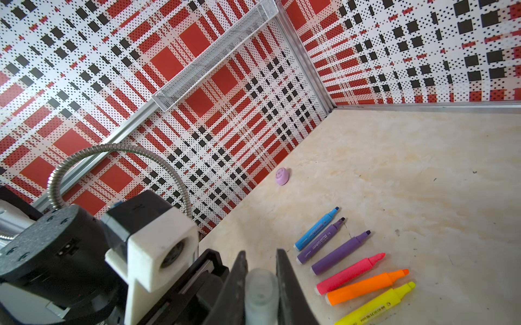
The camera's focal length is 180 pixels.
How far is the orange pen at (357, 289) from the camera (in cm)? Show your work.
Real size ≈ 12.3 cm
Opposite edges: (326, 300), (409, 272)
Apparent size = √((409 - 326)² + (300 - 272)²) = 88 px
Distance = focal length · real size / apparent size = 180 · 12.3 / 88 = 25.2 cm
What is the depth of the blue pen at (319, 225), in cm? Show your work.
Real size ≈ 12.2 cm
Opposite edges: (295, 249), (338, 207)
Apparent size = √((338 - 295)² + (249 - 207)²) = 60 px
Distance = focal length · real size / apparent size = 180 · 12.2 / 60 = 36.6 cm
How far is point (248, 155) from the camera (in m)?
0.73
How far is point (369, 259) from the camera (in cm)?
28.5
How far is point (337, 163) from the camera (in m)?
0.50
